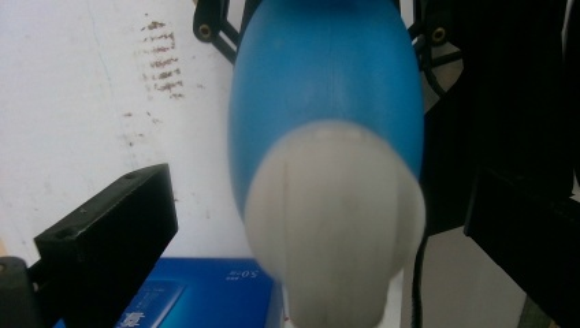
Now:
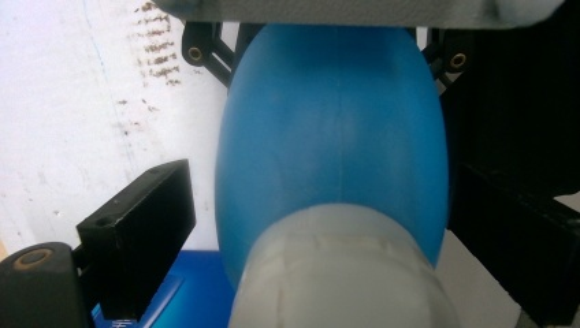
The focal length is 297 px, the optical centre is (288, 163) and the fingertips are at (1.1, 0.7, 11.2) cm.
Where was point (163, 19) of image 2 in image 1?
[168, 37]
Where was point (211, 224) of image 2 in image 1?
[212, 232]
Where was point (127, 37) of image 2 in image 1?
[134, 54]
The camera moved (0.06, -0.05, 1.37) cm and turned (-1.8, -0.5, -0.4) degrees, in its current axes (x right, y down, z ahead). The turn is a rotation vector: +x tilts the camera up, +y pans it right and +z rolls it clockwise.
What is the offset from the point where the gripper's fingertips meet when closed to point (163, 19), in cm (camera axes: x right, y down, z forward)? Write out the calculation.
In image 1: (168, 37)
Lens distortion: small
Without the rotation = (168, 37) rotated by (1.8, 0.5, 0.4) degrees = (170, 25)
Shift in x = 170 − 163 = 7 px, too small to triangulate
Depth ≈ 26.4 cm
Right of the camera = (x − centre x) × depth ÷ focal length = (163 − 288) × 26.4 ÷ 297 = -11.1 cm
Down from the camera = (y − centre y) × depth ÷ focal length = (19 − 163) × 26.4 ÷ 297 = -12.8 cm
Offset = (right, down, depth) − fingertips = (-11.1, -12.8, 26.4) − (1.1, 0.7, 11.2) = (-12.2, -13.5, 15.2) cm
Between the fingers? no
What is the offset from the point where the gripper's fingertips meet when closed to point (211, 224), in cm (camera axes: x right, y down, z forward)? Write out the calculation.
In image 1: (212, 232)
Lens distortion: small
Without the rotation = (212, 232) rotated by (1.8, 0.5, 0.4) degrees = (215, 222)
Shift in x = 215 − 211 = 4 px, too small to triangulate
Depth ≈ 33.5 cm
Right of the camera = (x − centre x) × depth ÷ focal length = (211 − 288) × 33.5 ÷ 297 = -8.7 cm
Down from the camera = (y − centre y) × depth ÷ focal length = (224 − 163) × 33.5 ÷ 297 = 6.9 cm
Offset = (right, down, depth) − fingertips = (-8.7, 6.9, 33.5) − (1.1, 0.7, 11.2) = (-9.8, 6.2, 22.3) cm
Between the fingers? no
